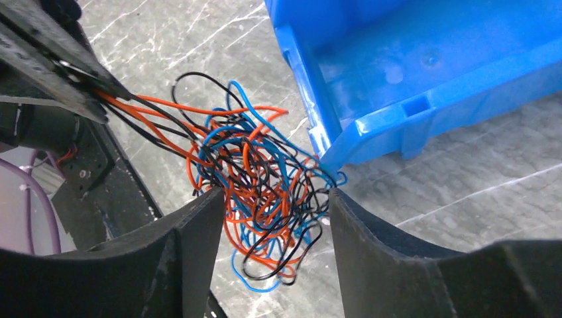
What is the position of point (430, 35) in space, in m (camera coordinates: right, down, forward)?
(0.128, -0.109, 0.254)

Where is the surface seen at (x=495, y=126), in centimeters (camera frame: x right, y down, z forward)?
(16.4, -2.4, 22.3)

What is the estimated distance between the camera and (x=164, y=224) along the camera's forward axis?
0.094 meters

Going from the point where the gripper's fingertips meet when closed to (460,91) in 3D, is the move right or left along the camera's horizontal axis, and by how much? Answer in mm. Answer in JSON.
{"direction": "right", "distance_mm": 88}

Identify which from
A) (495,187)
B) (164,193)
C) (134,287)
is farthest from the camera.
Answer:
(164,193)

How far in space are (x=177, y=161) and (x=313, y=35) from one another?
0.673ft

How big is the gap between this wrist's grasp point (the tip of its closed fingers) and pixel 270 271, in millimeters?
147

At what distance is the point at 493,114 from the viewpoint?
21.8cm

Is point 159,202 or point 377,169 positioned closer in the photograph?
point 377,169

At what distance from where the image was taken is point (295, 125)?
288mm

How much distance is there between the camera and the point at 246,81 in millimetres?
321

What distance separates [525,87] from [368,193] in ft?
0.425

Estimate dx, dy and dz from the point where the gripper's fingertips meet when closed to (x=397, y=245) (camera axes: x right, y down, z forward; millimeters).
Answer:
(35, 4, -75)

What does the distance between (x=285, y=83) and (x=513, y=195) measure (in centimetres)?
21.9

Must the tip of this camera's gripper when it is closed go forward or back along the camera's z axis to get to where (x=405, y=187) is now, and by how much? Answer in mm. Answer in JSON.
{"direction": "forward", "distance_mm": 89}

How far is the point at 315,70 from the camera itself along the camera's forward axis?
0.277 meters

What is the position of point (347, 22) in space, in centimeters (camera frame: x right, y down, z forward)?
(5.8, -12.7, 27.0)

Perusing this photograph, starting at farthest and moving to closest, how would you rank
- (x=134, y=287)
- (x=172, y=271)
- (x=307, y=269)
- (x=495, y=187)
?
(x=307, y=269) → (x=495, y=187) → (x=172, y=271) → (x=134, y=287)

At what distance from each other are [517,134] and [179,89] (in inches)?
13.63

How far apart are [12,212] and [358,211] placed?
1.780 feet

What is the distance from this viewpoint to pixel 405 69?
25.5cm

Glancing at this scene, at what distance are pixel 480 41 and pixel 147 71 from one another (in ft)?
1.252

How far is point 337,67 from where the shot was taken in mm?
281

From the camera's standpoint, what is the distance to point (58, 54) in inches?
3.55

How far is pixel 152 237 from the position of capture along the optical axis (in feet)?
0.270

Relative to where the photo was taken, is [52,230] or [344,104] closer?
[344,104]

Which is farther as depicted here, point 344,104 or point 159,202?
point 159,202
